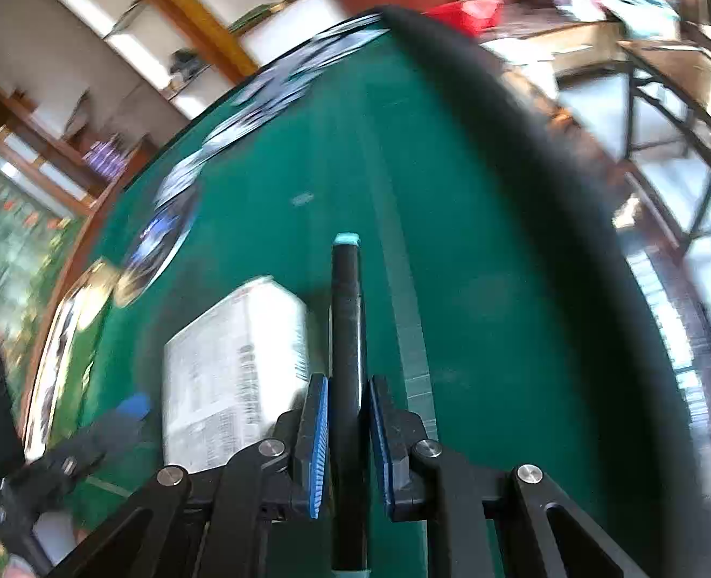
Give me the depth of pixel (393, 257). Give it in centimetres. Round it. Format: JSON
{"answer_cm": 17}
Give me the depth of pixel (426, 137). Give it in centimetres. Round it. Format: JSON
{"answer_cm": 20}
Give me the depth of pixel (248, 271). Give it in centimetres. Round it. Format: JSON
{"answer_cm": 22}
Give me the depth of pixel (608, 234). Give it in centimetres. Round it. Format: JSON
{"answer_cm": 11}
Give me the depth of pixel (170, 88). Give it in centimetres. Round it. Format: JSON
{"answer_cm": 117}
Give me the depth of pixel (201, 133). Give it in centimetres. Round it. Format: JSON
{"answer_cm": 53}
